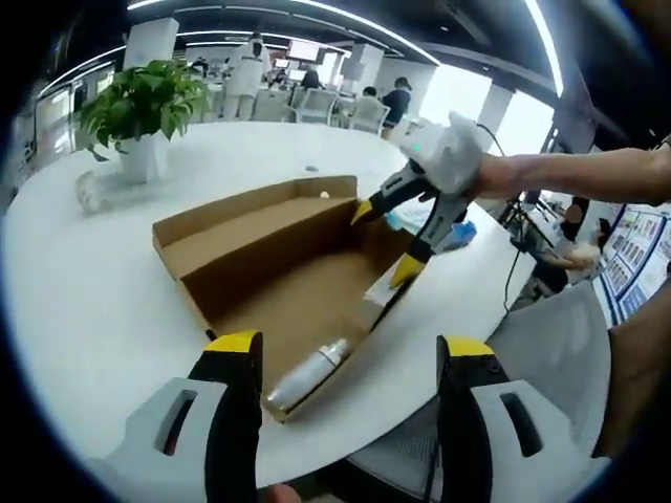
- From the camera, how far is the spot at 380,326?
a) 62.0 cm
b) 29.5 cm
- b) 29.5 cm
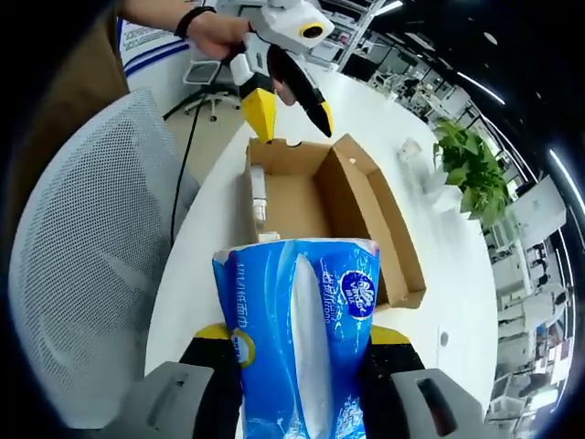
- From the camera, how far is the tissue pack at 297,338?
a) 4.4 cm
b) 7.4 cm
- b) 7.4 cm
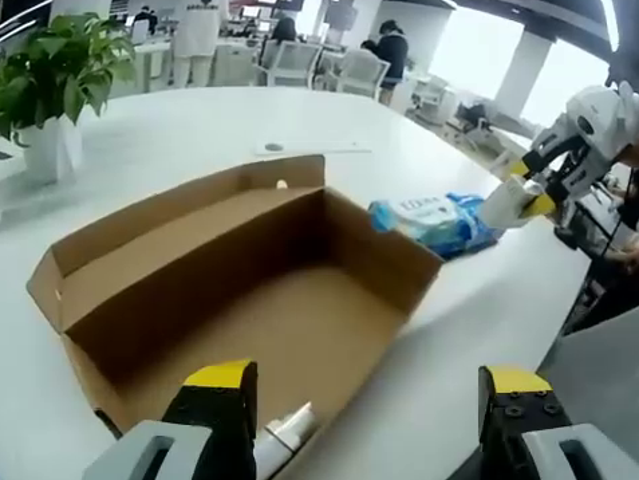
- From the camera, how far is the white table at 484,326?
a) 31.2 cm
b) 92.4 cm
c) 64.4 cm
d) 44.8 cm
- a) 31.2 cm
